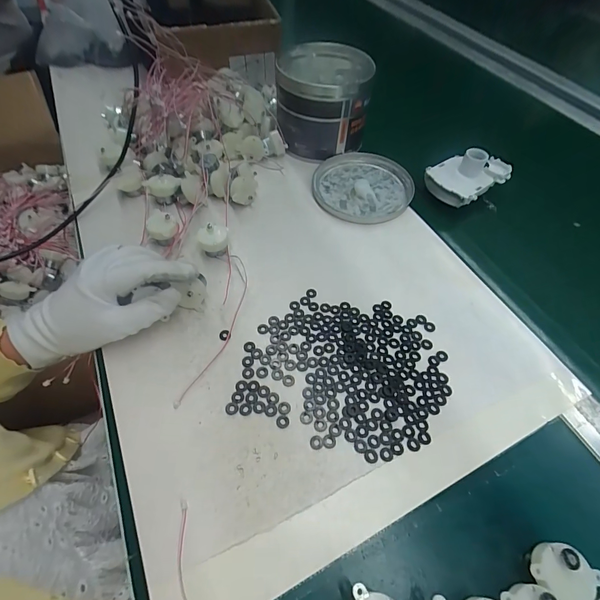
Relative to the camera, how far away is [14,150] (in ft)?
1.882

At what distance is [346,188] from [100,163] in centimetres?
32.3

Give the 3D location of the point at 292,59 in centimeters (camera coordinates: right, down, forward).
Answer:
(-1.0, -33.4, 47.5)

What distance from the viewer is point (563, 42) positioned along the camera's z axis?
43.87 inches

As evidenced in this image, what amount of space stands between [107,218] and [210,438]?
0.980 ft

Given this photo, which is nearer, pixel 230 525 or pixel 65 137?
pixel 230 525

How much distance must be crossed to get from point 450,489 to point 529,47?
1441mm

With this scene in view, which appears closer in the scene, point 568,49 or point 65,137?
point 65,137

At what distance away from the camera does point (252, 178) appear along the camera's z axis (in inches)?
17.13

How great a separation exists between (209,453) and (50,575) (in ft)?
0.359

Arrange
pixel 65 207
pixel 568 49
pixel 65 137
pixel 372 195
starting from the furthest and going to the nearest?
pixel 568 49
pixel 65 207
pixel 65 137
pixel 372 195

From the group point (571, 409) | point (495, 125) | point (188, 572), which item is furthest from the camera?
point (495, 125)

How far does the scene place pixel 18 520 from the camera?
0.662ft

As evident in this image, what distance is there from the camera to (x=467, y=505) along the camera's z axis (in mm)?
252

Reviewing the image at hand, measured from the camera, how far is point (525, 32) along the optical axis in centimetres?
105.6

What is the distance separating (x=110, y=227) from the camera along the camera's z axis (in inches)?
16.37

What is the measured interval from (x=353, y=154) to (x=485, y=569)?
465 millimetres

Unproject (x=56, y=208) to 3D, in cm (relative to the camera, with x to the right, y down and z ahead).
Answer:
(-39.4, -14.9, 55.4)

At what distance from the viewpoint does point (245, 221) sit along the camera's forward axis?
42.4 cm

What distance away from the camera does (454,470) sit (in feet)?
0.871

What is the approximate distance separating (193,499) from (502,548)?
220 mm

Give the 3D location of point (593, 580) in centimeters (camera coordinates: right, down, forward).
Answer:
(18.2, 17.4, 21.1)
